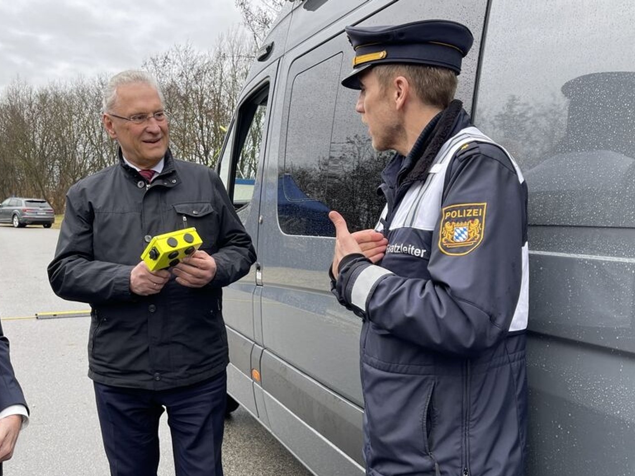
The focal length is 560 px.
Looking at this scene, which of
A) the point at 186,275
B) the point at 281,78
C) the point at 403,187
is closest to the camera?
the point at 403,187

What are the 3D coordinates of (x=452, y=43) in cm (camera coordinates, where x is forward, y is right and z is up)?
(134, 32, 47)

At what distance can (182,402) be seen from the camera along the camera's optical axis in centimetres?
210

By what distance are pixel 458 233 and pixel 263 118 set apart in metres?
2.26

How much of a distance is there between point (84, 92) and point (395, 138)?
35907mm

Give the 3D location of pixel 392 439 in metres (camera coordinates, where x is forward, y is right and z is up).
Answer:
(1.27, 0.17, -0.46)

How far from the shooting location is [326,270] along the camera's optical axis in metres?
2.19

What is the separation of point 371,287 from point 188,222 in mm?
1082

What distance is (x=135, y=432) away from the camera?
2.13 m

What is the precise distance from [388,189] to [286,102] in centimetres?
143

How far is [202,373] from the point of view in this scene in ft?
6.89

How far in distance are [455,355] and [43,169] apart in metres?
38.1

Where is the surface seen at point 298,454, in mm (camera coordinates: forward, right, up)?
(2581, -90, -1009)

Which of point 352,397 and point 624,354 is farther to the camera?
point 352,397

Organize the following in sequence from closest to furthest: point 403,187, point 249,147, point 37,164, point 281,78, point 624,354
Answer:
point 624,354, point 403,187, point 281,78, point 249,147, point 37,164

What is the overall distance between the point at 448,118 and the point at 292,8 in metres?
1.87

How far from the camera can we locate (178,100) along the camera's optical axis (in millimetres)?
18868

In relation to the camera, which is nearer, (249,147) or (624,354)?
(624,354)

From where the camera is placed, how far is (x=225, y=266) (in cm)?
212

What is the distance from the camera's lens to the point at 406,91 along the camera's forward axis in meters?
1.38

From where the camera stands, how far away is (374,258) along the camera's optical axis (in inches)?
54.9

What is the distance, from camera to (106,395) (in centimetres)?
210

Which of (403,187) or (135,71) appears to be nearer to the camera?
(403,187)
